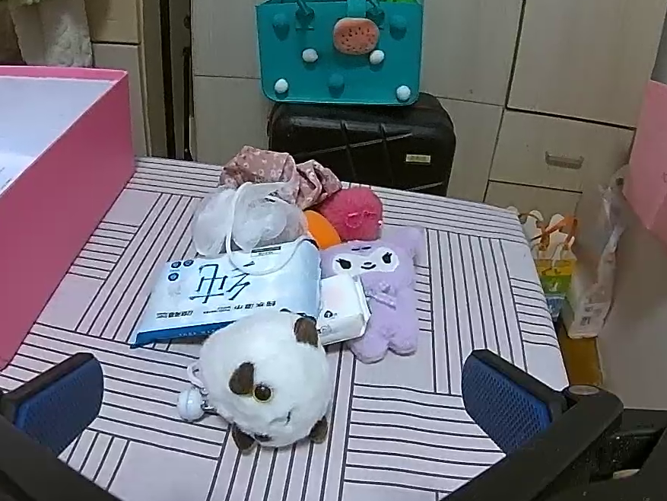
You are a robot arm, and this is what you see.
To place the purple plush at the flowery cloth at column 276, row 167, the robot would have to move it horizontally to the left in the image.
To place the red ball at the blue wipes pack, the robot would have to move it horizontally to the left in the image.
Measured along the camera's axes, the move that sends the flowery cloth at column 276, row 167 to where the white puppy toy at column 268, row 379 is comes to 0 cm left, 12 cm down and 18 cm back.
In image terms, the vertical direction the flowery cloth at column 276, row 167 must move to reach the purple plush is down.
In image terms, the vertical direction the white puppy toy must move to reach the blue wipes pack is up.
the on-screen vertical direction for getting the red ball to the blue wipes pack is down
